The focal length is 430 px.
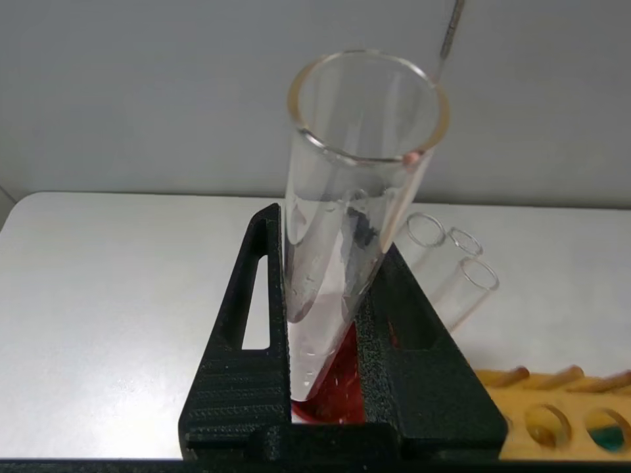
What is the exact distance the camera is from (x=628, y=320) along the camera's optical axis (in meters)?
0.361

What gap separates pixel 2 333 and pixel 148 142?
212 mm

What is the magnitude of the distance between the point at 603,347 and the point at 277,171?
0.985 ft

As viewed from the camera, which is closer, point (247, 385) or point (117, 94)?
point (247, 385)

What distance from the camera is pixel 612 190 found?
1.328ft

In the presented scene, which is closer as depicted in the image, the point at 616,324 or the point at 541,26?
the point at 541,26

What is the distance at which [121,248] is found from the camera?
1.283 feet

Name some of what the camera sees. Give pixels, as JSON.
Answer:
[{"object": "cup", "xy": [336, 393]}]

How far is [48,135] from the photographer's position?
35.3 cm

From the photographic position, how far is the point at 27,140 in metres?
0.358

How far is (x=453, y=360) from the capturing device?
0.080 meters

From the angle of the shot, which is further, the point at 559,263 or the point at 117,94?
the point at 559,263

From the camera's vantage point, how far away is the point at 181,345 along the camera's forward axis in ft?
1.130

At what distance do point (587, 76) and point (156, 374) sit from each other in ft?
1.254

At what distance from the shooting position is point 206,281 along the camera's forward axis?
0.375m

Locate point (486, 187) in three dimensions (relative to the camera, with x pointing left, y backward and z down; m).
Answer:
(-0.156, -0.405, -0.045)

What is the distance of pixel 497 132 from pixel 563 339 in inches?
6.74

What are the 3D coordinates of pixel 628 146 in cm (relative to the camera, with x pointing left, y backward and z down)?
(-24.6, -35.6, -7.1)
